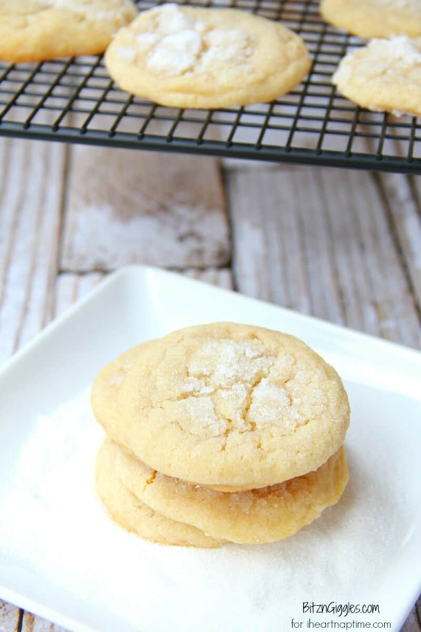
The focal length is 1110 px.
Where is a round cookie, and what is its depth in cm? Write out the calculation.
Pixel: (233, 406)
Edge pixels: (117, 402), (348, 410)
Apparent size = sqrt((348 - 117)^2 + (410 - 402)^2) = 231 px
Actual size: about 7.4 cm
Depth = focal length * actual size / apparent size = 1110 * 7.4 / 231 = 35.6 cm
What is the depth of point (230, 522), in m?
0.353
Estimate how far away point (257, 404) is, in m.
0.358
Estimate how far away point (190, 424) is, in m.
0.350
